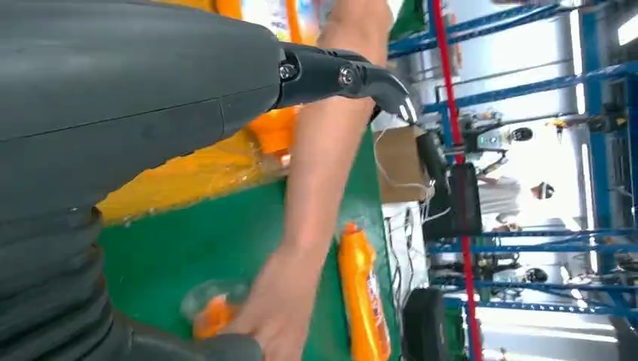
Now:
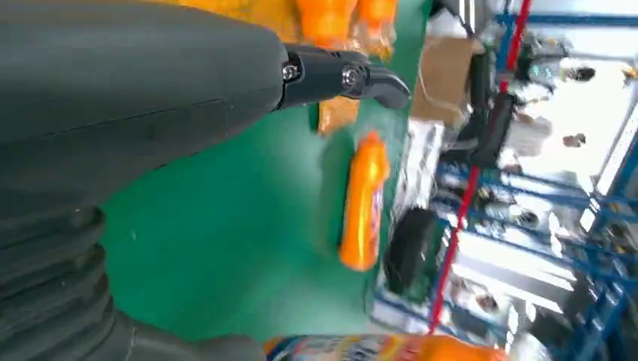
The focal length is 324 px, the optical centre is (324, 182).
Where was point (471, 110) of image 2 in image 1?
[433, 183]
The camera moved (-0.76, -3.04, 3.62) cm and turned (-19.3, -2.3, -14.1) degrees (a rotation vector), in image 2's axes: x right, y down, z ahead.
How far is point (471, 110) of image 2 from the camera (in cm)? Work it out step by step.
In image 1: (433, 183)
Lens distortion: small
With the camera's turn undone = (433, 183) rotated by (19.3, 2.3, 14.1) degrees = (463, 101)
Shift in y = 101 - 110 = -9 px, too small to triangulate
Depth ~ 79.0 cm
